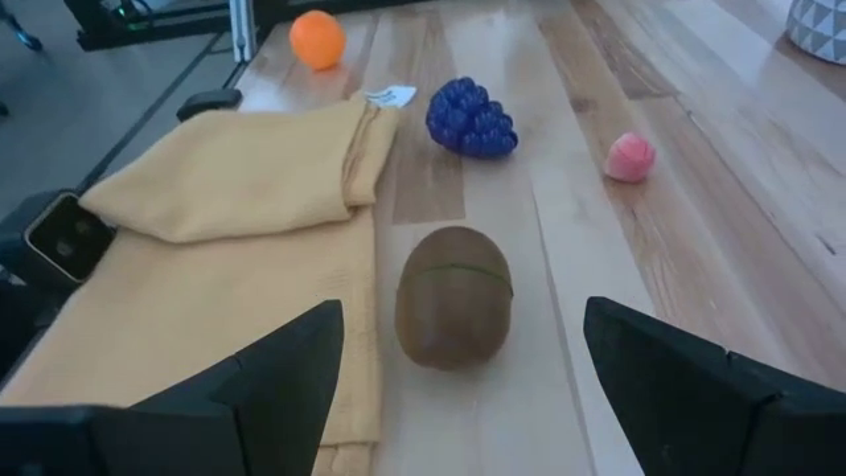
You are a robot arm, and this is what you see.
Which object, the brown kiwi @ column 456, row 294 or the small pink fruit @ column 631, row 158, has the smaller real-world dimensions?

small pink fruit

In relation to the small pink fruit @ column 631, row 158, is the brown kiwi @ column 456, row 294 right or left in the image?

left

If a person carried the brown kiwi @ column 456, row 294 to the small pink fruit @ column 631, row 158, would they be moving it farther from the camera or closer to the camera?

farther

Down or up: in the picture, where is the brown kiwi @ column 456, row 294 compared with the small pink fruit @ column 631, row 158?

down

